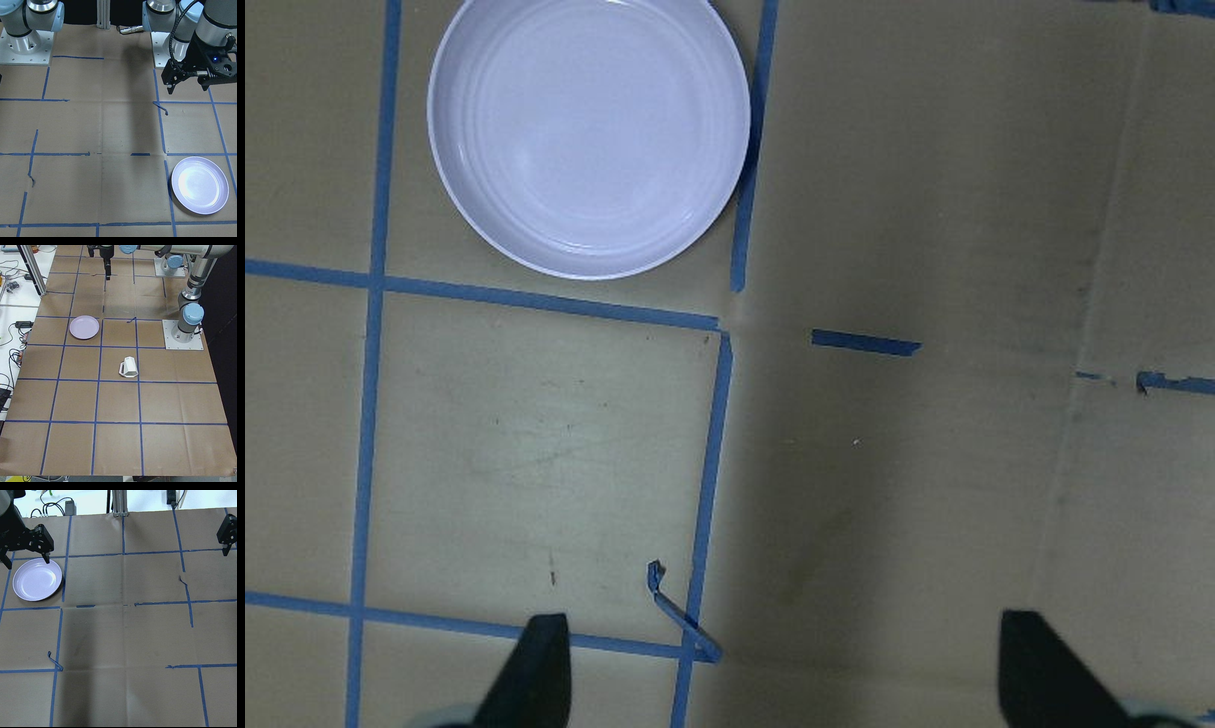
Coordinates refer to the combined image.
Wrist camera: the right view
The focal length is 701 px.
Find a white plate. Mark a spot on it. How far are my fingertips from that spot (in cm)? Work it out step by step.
Where the fingertips would meet: pixel (787, 618), depth ≈ 16.0 cm
White plate: pixel (589, 134), depth ≈ 45.3 cm
Forward = object depth − fingertip depth = 45.3 − 16.0 = 29.3 cm
Right of the fingertips ≈ -10.7 cm
Down from the fingertips ≈ -20.6 cm
Total distance = √(forward² + right² + down²) = √(29.3² + (-10.7)² + (-20.6)²) = 37.4 cm
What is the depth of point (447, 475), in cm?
49.0
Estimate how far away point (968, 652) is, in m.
0.507
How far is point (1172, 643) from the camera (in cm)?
50.5
